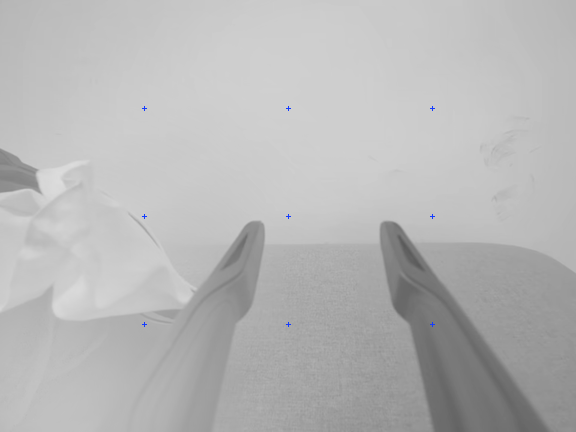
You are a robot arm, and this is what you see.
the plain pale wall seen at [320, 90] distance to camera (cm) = 49.2
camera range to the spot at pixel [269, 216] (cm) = 59.8
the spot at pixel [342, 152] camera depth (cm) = 52.8
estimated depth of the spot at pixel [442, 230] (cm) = 56.1
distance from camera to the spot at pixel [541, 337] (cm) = 24.2
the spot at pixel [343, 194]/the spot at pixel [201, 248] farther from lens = spot at pixel [343, 194]
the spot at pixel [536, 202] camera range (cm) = 51.2
